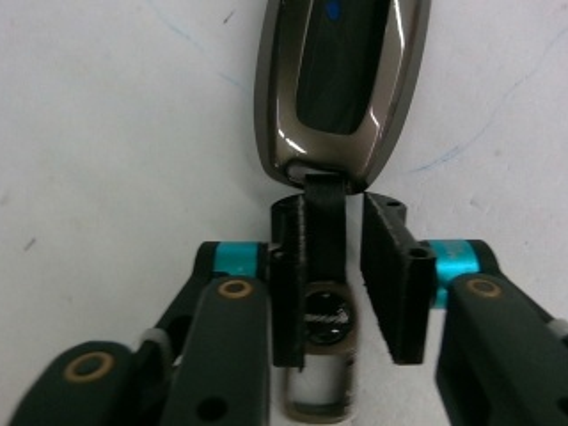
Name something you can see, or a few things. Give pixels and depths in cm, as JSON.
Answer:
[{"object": "short black strap", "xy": [325, 231], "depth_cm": 8.4}]

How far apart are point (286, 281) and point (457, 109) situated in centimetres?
7.4

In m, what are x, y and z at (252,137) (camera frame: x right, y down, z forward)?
(-0.009, -0.021, 0.110)

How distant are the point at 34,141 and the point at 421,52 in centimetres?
11.0

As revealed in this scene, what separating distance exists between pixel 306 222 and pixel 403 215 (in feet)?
0.078

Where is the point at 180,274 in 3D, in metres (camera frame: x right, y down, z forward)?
(-0.030, 0.018, 0.113)

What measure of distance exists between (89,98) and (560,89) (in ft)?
0.441

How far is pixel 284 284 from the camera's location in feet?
0.239

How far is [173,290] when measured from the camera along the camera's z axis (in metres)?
0.113

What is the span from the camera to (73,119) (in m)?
0.112

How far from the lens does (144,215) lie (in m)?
0.112

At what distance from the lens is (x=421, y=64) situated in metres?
0.108

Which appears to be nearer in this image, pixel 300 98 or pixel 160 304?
pixel 300 98

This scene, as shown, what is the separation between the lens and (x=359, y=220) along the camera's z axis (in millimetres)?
99

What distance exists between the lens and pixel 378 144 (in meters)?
0.093

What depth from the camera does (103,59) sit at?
111 mm
